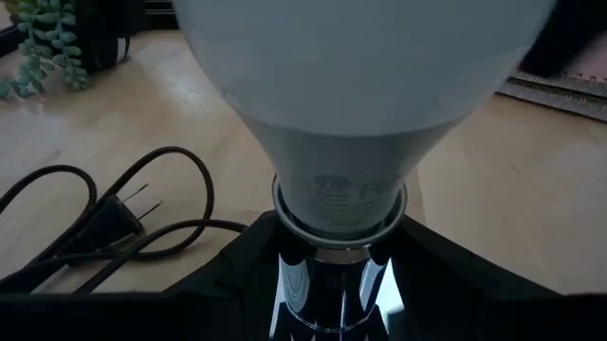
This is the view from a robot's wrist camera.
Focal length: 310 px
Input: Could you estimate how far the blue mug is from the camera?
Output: I don't see a blue mug.
